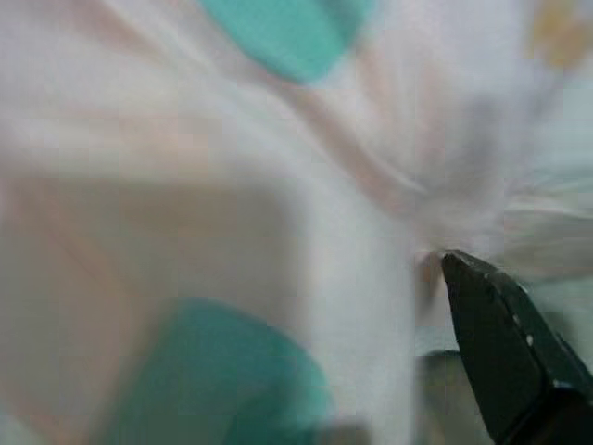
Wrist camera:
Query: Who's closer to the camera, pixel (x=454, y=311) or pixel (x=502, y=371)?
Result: pixel (x=502, y=371)
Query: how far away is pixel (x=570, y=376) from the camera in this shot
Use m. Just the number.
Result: 0.066
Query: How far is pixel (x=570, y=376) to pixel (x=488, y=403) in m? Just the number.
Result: 0.020
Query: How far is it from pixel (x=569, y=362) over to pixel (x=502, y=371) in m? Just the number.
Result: 0.013
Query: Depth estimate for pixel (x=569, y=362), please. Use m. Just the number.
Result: 0.068
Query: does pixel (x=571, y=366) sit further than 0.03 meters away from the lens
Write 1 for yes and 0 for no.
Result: 1
